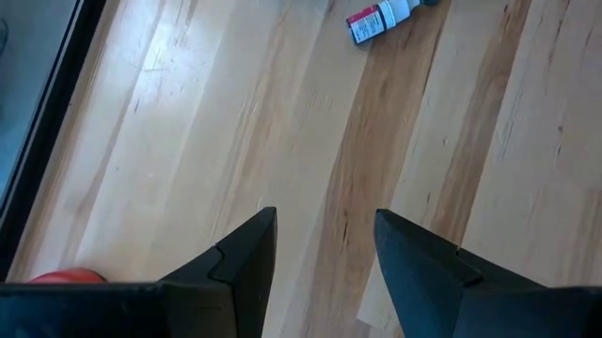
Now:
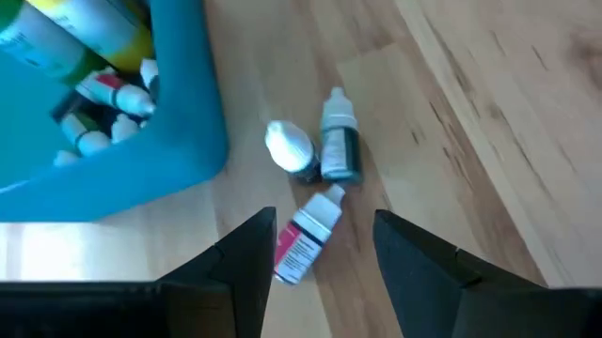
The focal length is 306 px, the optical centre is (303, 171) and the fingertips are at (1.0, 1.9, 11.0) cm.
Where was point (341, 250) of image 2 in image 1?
[394, 42]
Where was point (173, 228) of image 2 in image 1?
out of view
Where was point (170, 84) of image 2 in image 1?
out of view
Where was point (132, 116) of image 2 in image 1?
out of view
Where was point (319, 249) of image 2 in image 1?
[382, 30]
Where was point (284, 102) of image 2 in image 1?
out of view
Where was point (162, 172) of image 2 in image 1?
out of view
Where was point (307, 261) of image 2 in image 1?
[370, 31]
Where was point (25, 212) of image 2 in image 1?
out of view
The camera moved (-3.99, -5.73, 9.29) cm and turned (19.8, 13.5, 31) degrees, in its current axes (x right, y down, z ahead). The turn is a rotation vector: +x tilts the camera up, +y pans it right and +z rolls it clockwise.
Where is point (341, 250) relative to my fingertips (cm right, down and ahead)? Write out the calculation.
In image 1: (394, 42)
Lens distortion: small
Without the rotation = (394, 42) rotated by (-19.8, -13.5, -31) degrees = (274, 145)
Parallax in y = 145 - 250 = -105 px
Pixels from centre = 145 - 171 = -26 px
Depth = (focal length * move down - pixels from centre * move ahead) / parallax = (306 * (-5.73) - (-26) * 9.29) / (-105) = (-1753.38 - (-241.54)) / (-105) = -1511.84 / (-105) = 14.4 cm
Right of the camera = (x - centre x) * depth / focal length = (341 - 303) * 14.4 / 306 = 1.8 cm
Down from the camera = (y - centre y) * depth / focal length = (250 - 171) * 14.4 / 306 = 3.7 cm
Offset = (right, down, depth) - fingertips = (1.8, 3.7, 14.4) - (1.0, 1.9, 11.0) = (0.8, 1.8, 3.4) cm
Between the fingers? no
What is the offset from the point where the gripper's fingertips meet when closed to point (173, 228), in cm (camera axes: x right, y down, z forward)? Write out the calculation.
In image 1: out of view, so can't triangulate
Estimated depth: about 16.7 cm
Right of the camera = (x - centre x) * depth / focal length = (173 - 303) * 16.7 / 306 = -7.1 cm
Down from the camera = (y - centre y) * depth / focal length = (228 - 171) * 16.7 / 306 = 3.1 cm
Offset = (right, down, depth) - fingertips = (-7.1, 3.1, 16.7) - (1.0, 1.9, 11.0) = (-8.1, 1.2, 5.7) cm
Between the fingers? no
